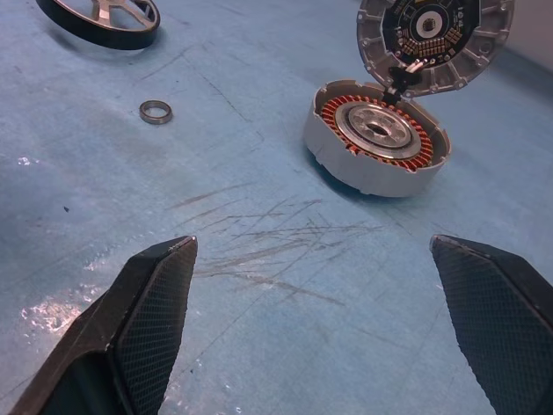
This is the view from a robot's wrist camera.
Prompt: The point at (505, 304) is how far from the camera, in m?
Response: Approx. 0.071 m

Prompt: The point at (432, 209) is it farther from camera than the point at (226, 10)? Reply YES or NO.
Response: NO

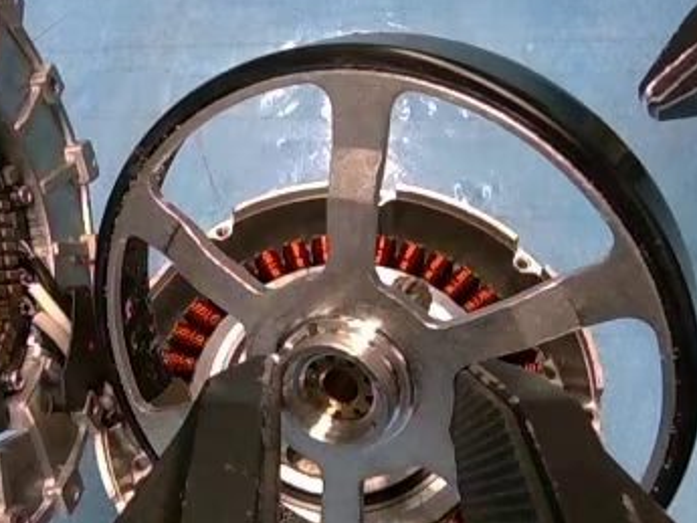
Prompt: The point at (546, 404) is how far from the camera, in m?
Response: Approx. 0.085 m

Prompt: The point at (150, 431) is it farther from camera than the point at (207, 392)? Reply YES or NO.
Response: YES

